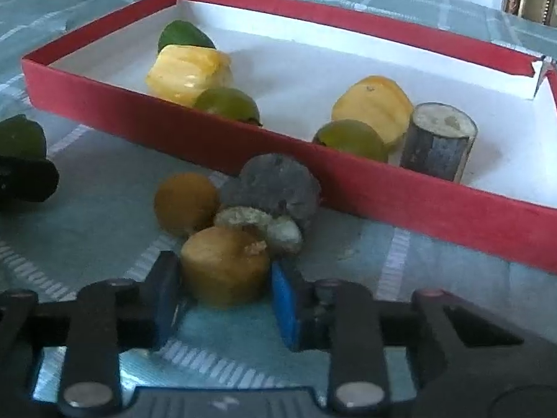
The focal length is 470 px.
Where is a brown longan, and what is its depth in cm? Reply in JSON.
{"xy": [229, 262], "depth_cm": 13.6}
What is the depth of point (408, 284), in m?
0.170
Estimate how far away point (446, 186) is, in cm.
16.9
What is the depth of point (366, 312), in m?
0.081
